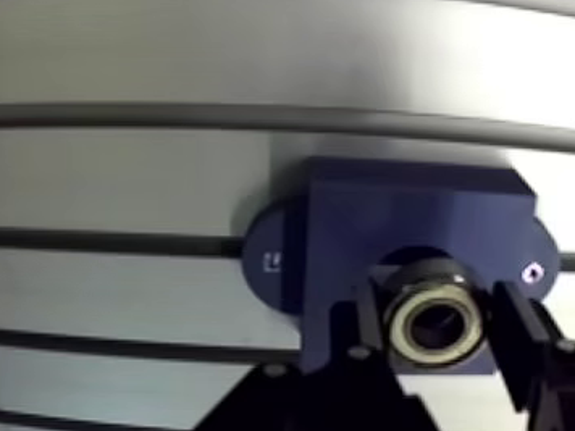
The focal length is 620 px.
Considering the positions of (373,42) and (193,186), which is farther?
(193,186)

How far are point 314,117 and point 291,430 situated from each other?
12.0 cm

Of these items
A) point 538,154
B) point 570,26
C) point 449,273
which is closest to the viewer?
point 449,273

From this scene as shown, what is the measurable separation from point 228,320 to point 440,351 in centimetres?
9.7

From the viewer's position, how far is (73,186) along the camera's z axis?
219 mm

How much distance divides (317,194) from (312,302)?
39 mm

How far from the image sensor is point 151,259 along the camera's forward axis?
0.761ft

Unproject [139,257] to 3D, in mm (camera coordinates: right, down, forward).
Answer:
(-56, 16, 232)

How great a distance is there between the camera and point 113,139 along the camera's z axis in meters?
0.212

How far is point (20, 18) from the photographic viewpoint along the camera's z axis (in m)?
0.193

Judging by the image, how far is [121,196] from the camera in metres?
0.221

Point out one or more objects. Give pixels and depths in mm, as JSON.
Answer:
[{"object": "dark blue housing", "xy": [407, 228], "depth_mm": 197}, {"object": "bearing", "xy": [433, 322], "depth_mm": 176}]

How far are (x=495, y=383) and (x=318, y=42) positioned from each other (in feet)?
0.536

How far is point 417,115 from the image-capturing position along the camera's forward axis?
211 millimetres

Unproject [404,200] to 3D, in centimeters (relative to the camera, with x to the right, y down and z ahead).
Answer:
(3.7, -0.5, 19.3)

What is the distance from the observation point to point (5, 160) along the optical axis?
0.216 m

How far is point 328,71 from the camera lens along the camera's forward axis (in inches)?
7.87

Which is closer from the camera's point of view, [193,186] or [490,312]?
[490,312]
